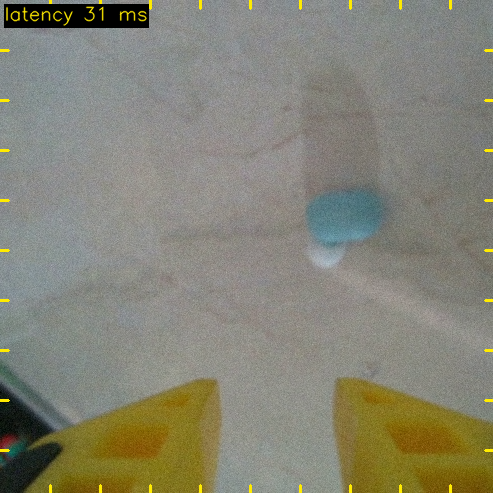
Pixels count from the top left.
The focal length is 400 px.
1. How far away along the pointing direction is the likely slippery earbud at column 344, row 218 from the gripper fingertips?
~37 mm
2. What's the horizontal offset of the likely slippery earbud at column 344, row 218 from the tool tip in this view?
Right: 19 mm
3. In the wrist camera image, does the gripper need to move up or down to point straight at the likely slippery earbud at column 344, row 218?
Up
